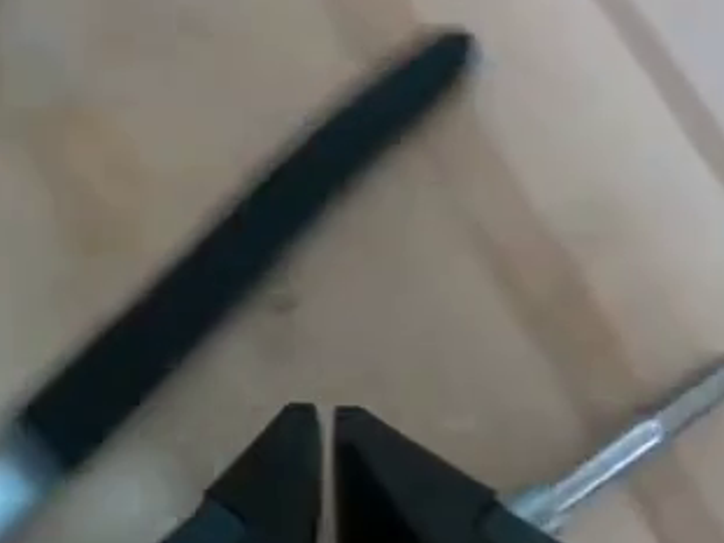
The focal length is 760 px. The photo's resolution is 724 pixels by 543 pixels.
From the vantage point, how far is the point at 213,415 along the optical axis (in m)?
0.124

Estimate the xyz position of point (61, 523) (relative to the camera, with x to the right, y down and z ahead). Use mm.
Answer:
(-50, 42, 118)

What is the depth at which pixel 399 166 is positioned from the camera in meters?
0.137

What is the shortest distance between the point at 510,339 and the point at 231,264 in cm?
4.9

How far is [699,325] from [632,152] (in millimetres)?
32

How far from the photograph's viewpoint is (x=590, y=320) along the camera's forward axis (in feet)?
0.442

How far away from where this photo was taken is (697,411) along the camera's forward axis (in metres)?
0.131

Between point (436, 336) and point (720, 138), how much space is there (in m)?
0.062

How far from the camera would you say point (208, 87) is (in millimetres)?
137

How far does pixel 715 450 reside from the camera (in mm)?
132

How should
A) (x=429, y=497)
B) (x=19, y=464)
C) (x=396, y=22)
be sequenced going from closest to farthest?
(x=429, y=497) → (x=19, y=464) → (x=396, y=22)

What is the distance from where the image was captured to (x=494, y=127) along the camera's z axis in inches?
5.53

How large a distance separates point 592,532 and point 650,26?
0.298 ft

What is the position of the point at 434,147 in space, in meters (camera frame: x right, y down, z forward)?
(0.012, -0.022, 0.138)

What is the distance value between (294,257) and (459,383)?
1.39 inches

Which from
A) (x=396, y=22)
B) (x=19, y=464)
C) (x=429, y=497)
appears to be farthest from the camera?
(x=396, y=22)

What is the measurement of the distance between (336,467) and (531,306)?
0.179 ft

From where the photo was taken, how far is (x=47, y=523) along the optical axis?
117 mm

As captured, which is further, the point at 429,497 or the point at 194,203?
the point at 194,203

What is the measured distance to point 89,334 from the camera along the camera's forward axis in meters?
0.125

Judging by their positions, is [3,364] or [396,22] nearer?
[3,364]

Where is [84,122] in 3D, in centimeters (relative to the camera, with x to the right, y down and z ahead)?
(-5.1, -2.7, 13.3)
